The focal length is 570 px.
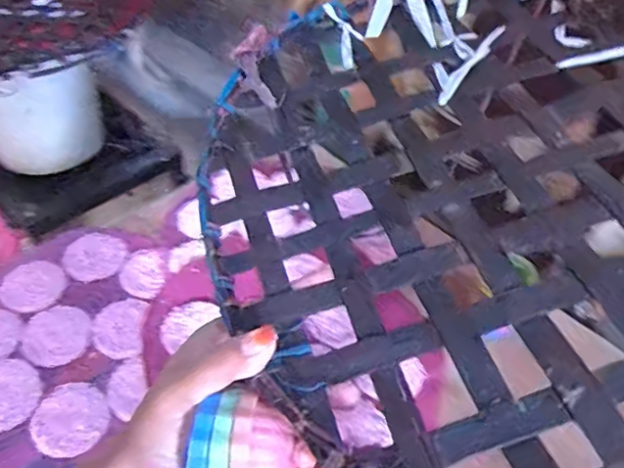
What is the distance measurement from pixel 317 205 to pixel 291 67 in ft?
0.37

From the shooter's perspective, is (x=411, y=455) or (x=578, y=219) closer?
(x=411, y=455)

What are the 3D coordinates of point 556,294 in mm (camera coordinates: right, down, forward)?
(110, 27, 262)

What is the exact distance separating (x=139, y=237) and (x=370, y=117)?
0.52m

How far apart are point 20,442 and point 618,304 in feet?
1.97

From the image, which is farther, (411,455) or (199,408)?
(199,408)

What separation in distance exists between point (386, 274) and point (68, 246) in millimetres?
626

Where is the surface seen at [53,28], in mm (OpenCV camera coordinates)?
(-392, -311, 851)

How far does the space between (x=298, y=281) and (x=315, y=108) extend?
12.7 cm

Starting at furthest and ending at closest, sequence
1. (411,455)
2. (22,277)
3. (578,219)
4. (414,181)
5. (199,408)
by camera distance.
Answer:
(22,277)
(414,181)
(578,219)
(199,408)
(411,455)

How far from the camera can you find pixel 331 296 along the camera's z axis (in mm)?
282

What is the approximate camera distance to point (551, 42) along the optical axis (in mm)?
382

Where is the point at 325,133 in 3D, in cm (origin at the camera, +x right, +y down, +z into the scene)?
(0.8, -6.2, 35.1)

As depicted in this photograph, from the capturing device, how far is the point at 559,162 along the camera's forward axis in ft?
1.03

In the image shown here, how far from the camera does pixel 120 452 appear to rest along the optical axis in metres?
0.28

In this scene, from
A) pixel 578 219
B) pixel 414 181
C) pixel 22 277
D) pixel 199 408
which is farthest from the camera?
pixel 22 277

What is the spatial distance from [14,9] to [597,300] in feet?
3.03

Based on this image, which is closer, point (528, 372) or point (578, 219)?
point (528, 372)

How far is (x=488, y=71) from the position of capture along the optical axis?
14.47 inches

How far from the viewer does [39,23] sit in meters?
0.85

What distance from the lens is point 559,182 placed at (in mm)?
304

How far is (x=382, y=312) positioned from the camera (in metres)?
0.27

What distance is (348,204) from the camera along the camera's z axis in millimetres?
316
